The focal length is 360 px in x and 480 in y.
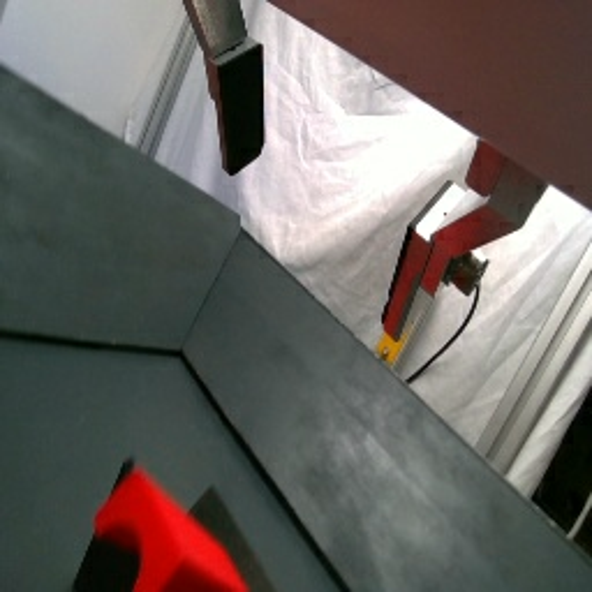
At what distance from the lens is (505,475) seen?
1.537 feet

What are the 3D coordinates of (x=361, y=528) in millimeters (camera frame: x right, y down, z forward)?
(79, 187, 390)

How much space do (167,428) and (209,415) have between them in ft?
0.249

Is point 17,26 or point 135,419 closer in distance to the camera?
point 135,419

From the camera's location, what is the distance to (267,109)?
80.1cm

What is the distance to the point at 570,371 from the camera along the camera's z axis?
0.464m

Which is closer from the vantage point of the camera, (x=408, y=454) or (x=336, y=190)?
(x=408, y=454)

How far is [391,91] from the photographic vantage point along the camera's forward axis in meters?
0.673

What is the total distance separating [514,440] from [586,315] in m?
0.154

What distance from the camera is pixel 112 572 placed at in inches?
8.25

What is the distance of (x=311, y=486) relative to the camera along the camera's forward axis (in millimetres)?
413

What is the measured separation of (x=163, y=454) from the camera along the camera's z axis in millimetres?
357

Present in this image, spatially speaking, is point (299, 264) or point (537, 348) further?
point (299, 264)

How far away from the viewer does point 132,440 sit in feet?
1.140

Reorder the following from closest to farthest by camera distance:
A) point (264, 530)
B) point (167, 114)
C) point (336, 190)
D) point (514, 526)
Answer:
point (264, 530) < point (514, 526) < point (336, 190) < point (167, 114)

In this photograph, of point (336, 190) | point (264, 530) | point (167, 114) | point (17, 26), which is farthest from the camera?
point (167, 114)

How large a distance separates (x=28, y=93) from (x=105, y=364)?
0.763 feet

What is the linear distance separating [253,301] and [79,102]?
676 mm

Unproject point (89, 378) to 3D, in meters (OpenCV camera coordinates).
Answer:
(-0.208, 0.062, 0.374)

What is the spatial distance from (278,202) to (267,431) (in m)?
0.384

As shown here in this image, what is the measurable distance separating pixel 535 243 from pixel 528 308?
0.072 meters

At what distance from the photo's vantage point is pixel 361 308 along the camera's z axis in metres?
0.634

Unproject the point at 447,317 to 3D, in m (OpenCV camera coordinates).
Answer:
(0.251, 0.023, 0.574)
